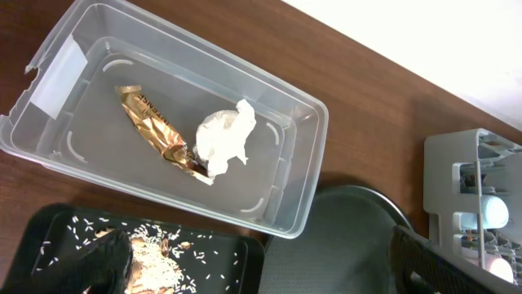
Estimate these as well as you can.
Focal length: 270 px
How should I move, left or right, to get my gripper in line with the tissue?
Left.
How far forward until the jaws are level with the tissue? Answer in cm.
26.8 cm.
